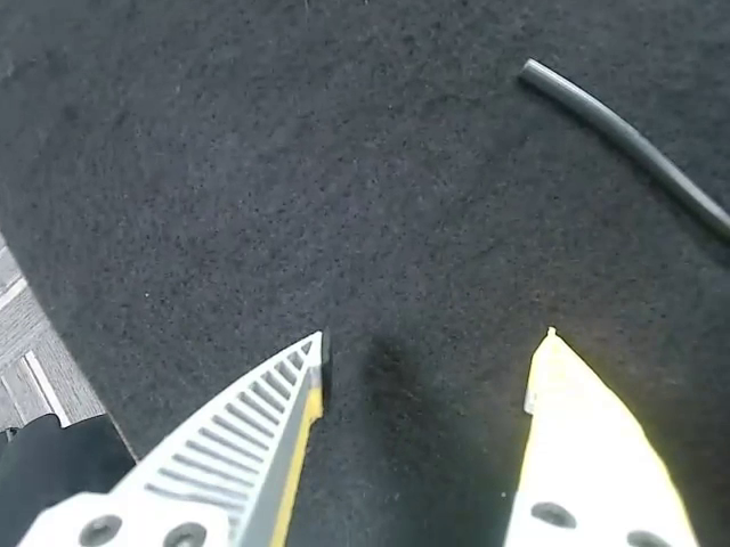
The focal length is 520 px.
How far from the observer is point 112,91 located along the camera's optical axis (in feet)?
0.536

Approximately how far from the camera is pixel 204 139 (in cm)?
15.3

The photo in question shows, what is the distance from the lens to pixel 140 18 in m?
0.161

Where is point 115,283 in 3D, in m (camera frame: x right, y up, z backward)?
(-0.073, -0.005, -0.161)

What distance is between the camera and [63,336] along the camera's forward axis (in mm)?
166

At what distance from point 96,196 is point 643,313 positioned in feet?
0.517

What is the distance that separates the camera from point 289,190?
0.476 ft

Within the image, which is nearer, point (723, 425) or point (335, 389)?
point (723, 425)

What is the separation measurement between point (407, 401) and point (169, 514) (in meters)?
0.074

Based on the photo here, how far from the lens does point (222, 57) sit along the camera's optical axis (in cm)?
15.2

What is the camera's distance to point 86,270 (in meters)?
0.164

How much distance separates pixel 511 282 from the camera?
0.128 m

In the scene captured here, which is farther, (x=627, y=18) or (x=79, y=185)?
(x=79, y=185)

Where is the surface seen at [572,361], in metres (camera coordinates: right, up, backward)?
(0.046, -0.020, -0.110)

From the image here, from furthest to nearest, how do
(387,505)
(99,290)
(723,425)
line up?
(99,290), (387,505), (723,425)

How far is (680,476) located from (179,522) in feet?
0.353

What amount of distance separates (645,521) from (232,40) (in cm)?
14.9
